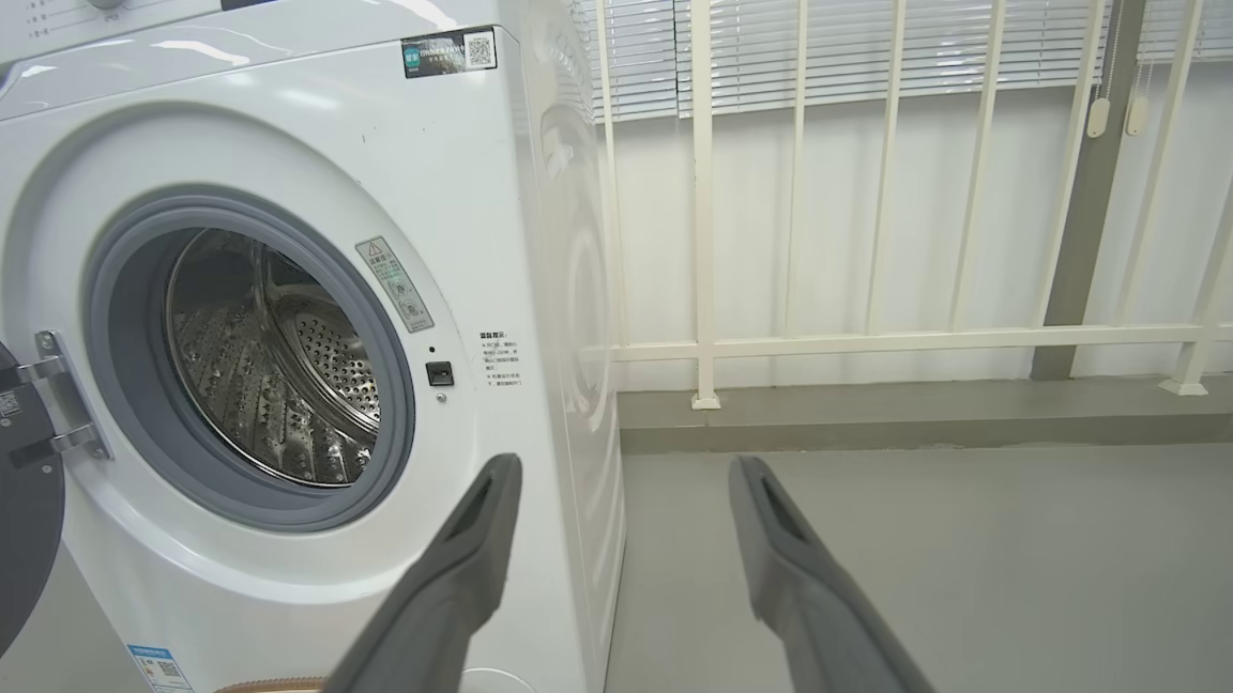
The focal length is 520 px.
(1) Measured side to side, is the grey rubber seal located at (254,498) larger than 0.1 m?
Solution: yep
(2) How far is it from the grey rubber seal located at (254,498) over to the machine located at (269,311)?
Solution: 0.330 m
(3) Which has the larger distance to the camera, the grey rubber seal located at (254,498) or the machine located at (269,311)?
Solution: the machine
